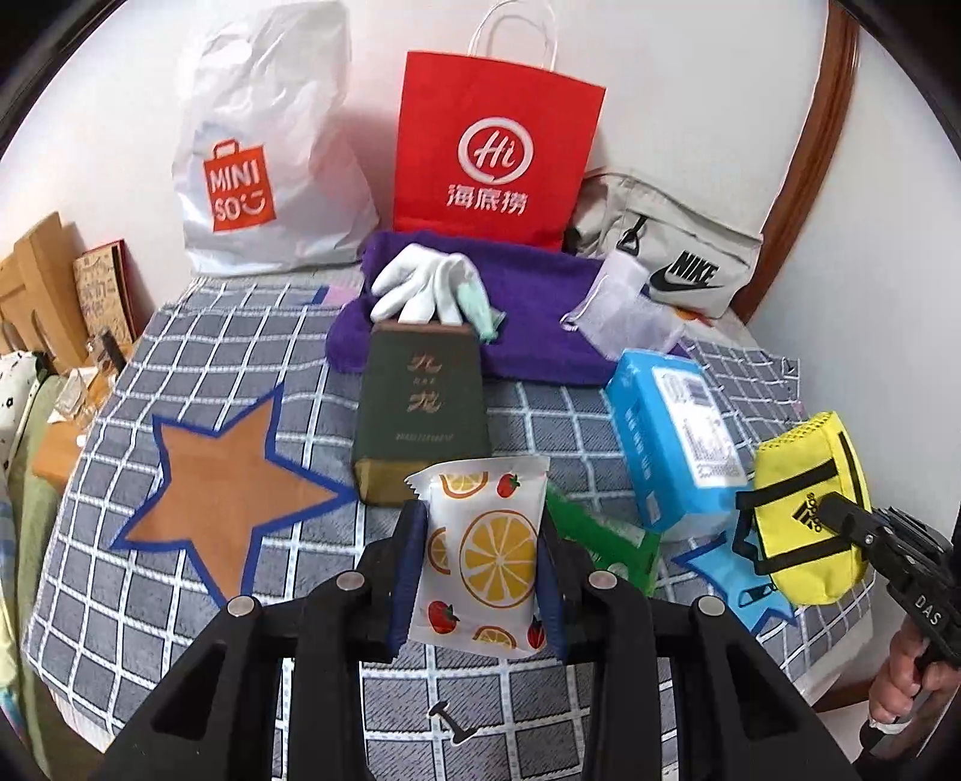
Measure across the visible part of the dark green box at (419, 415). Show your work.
Real span ≈ 7.7 cm
Edge pixels: (357, 412), (487, 419)
Span in pixels = √((487 - 357)² + (419 - 412)²) = 130 px
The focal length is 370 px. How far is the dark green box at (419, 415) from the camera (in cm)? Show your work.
Distance from the camera = focal length × real span / span in pixels = 370 × 7.7 / 130 = 21.9 cm
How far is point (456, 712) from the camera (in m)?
0.16
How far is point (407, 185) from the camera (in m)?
0.38
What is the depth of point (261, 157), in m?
0.24
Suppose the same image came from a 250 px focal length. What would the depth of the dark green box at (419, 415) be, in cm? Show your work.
Distance from the camera = focal length × real span / span in pixels = 250 × 7.7 / 130 = 14.8 cm
